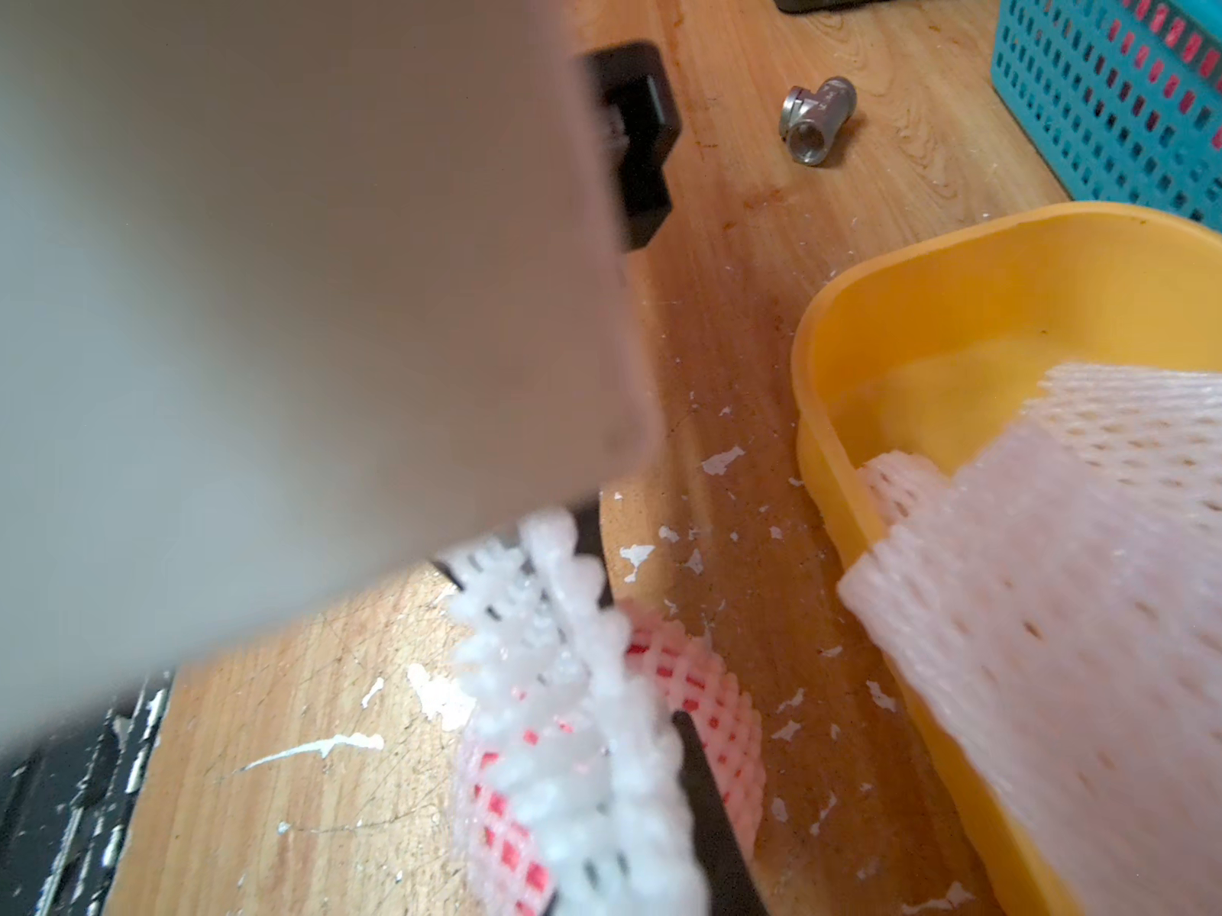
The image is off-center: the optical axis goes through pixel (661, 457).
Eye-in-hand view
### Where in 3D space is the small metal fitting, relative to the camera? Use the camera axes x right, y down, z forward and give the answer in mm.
[102, -198, 326]

